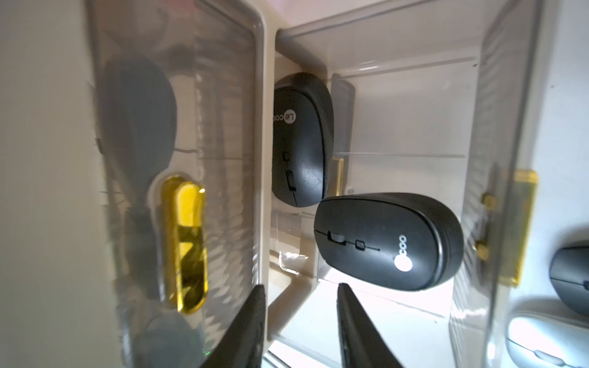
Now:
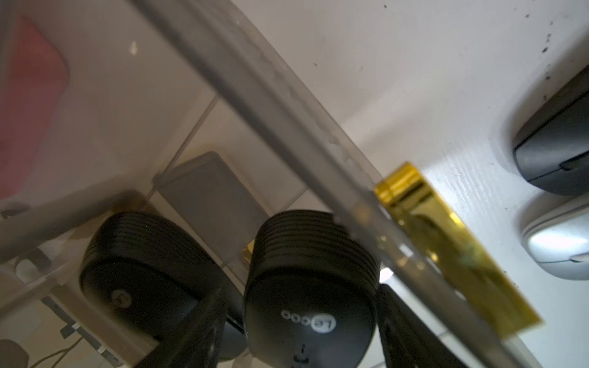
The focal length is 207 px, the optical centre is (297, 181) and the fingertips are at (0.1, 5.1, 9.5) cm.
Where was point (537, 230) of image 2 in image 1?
[527, 315]
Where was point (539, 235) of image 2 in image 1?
[524, 319]
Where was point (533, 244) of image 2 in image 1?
[513, 323]
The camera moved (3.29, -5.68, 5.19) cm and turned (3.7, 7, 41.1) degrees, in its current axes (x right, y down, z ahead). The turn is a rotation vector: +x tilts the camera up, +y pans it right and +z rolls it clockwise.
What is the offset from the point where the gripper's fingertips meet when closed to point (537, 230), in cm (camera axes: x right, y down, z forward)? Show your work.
Match in image 1: (527, 315)
Lens distortion: small, but non-square pixels can throw off triangulation
Estimated depth ≈ 14.6 cm
Right of the camera ≈ 17.0 cm
Down from the camera ≈ 3.2 cm
From the fingertips = (right, down, depth) − fingertips = (17.0, 3.2, 14.6) − (0.1, 5.1, 9.5) = (16.9, -1.9, 5.1) cm
Between the fingers? no
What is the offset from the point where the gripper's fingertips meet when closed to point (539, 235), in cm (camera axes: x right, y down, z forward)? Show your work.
Match in image 1: (524, 319)
Lens distortion: small, but non-square pixels can throw off triangulation
Estimated depth ≈ 14.6 cm
Right of the camera ≈ 17.2 cm
Down from the camera ≈ 3.6 cm
From the fingertips = (right, down, depth) − fingertips = (17.2, 3.6, 14.6) − (0.1, 5.1, 9.5) = (17.1, -1.5, 5.1) cm
Between the fingers? no
